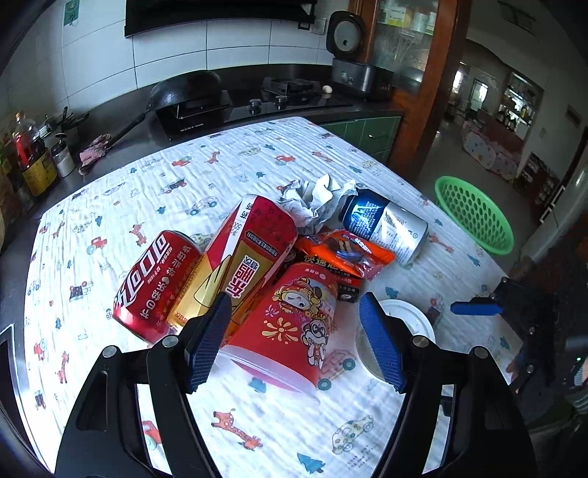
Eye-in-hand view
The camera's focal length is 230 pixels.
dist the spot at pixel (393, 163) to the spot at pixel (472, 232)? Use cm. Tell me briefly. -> Straight line: 80.7 cm.
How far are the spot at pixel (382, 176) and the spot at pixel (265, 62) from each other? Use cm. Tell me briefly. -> Around 95.7 cm, point to point.
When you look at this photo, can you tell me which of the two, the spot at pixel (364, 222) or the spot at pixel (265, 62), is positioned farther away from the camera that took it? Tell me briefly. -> The spot at pixel (265, 62), I'd say.
